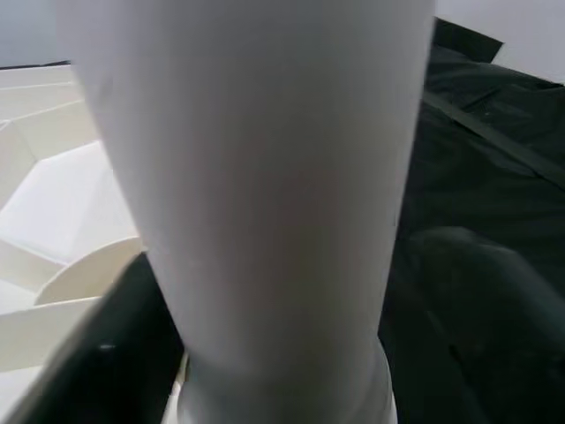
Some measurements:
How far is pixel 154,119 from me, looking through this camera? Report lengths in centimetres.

Approx. 4.5 cm.

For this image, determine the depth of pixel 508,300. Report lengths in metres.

Approx. 0.063 m.

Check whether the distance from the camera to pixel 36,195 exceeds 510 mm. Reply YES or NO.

NO.

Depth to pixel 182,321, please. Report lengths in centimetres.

Approx. 6.2 cm.

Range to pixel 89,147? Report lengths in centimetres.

Approx. 28.5 cm.

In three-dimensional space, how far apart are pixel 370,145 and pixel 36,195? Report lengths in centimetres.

Approx. 26.0 cm.

